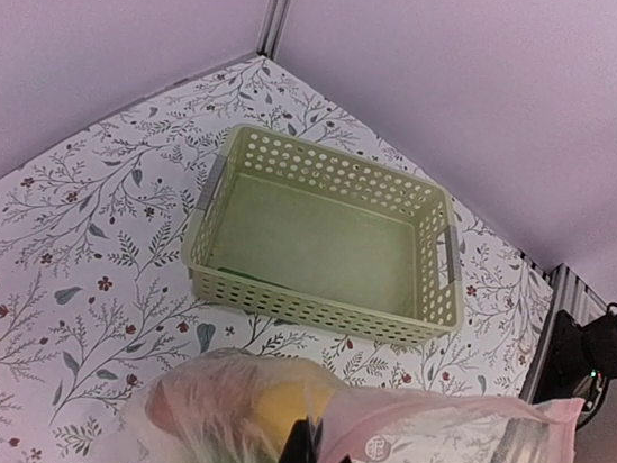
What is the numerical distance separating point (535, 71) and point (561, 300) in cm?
38.7

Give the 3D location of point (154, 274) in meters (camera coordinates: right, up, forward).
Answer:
(-0.170, -0.047, 0.398)

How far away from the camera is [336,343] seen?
1.360 feet

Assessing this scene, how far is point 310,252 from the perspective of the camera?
470 millimetres

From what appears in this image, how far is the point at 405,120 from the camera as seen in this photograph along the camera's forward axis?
66.6 cm

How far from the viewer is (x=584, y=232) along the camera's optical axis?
56.3cm

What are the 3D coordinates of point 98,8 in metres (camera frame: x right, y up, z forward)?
(-0.270, 0.287, 0.385)

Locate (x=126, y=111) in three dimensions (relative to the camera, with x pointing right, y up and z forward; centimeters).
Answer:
(-27.9, 18.4, 52.4)

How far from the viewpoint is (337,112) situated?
65.7 cm

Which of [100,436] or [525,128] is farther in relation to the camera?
[525,128]

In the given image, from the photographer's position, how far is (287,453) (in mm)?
73

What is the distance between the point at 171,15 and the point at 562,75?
0.596m

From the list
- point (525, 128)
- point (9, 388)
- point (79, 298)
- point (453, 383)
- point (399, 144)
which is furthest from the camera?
point (399, 144)

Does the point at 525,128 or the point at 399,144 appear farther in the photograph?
the point at 399,144

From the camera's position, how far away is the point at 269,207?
0.491 m

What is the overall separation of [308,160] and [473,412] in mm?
382

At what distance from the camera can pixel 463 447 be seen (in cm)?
38.0

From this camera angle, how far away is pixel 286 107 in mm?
625

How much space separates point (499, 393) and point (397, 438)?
0.165m

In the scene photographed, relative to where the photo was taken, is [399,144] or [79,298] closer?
[79,298]

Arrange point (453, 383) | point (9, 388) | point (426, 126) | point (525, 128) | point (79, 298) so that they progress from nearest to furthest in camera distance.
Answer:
1. point (9, 388)
2. point (79, 298)
3. point (453, 383)
4. point (525, 128)
5. point (426, 126)

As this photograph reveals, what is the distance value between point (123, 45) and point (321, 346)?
0.486 metres

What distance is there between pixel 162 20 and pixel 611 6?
651 millimetres
